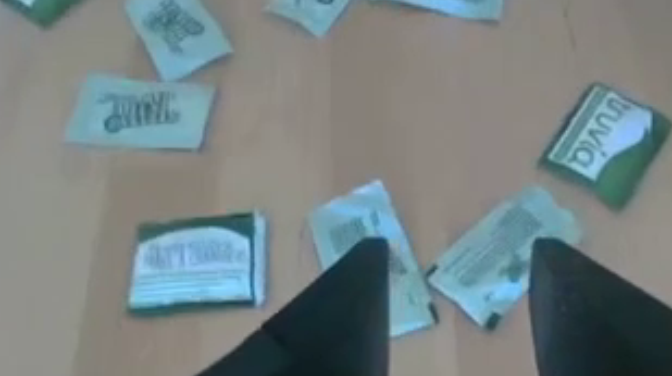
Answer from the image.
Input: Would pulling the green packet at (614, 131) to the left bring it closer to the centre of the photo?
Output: yes
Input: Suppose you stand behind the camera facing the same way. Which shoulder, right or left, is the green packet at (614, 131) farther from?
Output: left
